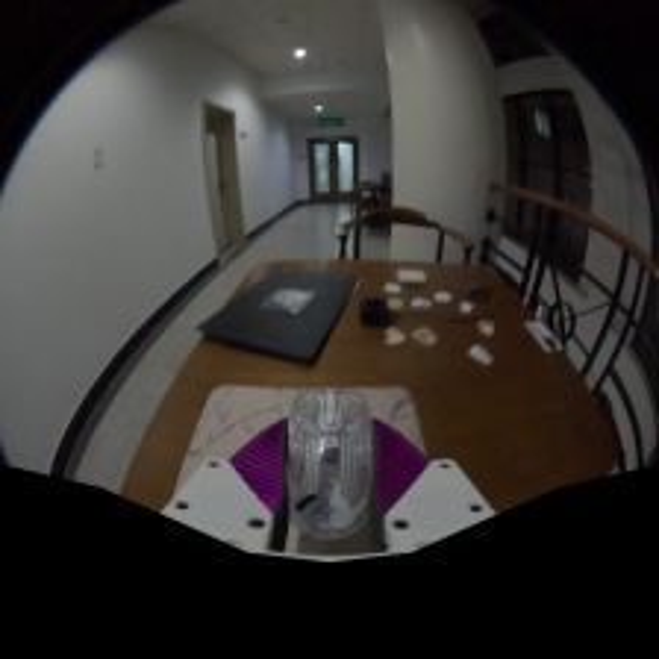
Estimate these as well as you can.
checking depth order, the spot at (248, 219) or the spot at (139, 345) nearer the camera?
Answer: The spot at (139, 345) sits closer.
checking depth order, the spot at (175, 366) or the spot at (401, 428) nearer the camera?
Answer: The spot at (401, 428) sits closer.
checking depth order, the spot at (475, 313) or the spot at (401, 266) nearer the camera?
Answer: The spot at (475, 313) sits closer.
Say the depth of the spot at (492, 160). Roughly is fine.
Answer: It's 107 cm away.
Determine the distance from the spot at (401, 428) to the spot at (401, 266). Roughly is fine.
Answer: approx 51 cm
